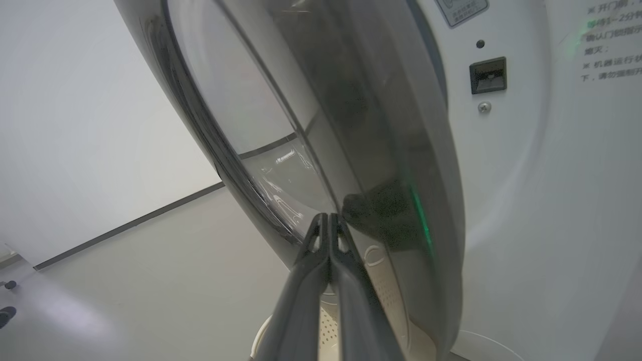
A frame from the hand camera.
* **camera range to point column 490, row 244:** 8 inches
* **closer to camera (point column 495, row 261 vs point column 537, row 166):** point column 537, row 166
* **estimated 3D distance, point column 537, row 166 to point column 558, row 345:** 8 inches
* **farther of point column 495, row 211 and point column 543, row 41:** point column 495, row 211
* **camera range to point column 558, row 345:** 8 inches
